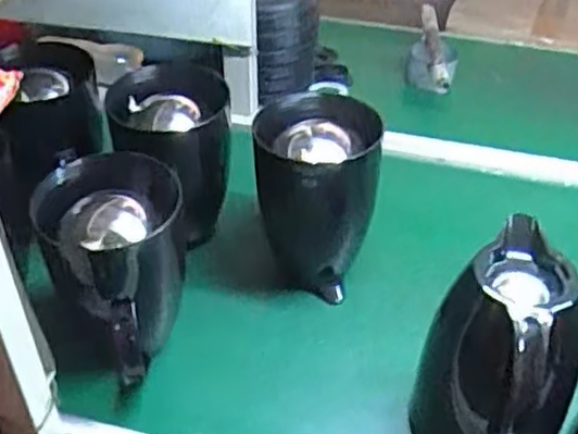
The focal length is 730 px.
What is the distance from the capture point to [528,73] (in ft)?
3.912

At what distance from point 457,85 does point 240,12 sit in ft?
1.376

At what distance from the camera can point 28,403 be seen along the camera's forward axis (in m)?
0.593

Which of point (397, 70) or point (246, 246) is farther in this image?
point (397, 70)

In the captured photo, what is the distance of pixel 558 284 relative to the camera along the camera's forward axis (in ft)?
1.874

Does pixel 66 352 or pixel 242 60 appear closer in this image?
pixel 66 352

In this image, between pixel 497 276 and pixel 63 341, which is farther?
pixel 63 341

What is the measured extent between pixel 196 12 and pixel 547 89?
0.569 m

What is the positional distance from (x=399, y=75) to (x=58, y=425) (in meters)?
0.785

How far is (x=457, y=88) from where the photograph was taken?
119.1cm

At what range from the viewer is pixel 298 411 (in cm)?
69.5

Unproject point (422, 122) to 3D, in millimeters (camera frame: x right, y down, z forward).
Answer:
(214, -152, 1188)

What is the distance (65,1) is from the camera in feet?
3.607

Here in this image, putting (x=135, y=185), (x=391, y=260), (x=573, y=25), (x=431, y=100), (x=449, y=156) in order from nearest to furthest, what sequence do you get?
(x=135, y=185), (x=391, y=260), (x=449, y=156), (x=431, y=100), (x=573, y=25)

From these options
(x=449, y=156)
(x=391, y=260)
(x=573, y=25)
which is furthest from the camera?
(x=573, y=25)

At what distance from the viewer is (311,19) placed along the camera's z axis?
0.989 meters

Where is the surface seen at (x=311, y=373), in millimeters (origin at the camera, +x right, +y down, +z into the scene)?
(22, 154, 724)

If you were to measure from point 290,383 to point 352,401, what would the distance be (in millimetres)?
64

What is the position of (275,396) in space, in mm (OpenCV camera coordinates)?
(-13, 173, 709)

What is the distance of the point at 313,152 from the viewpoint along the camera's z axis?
72.9cm

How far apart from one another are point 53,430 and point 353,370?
0.938 feet

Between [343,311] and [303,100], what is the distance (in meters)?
0.226

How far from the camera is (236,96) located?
40.82 inches
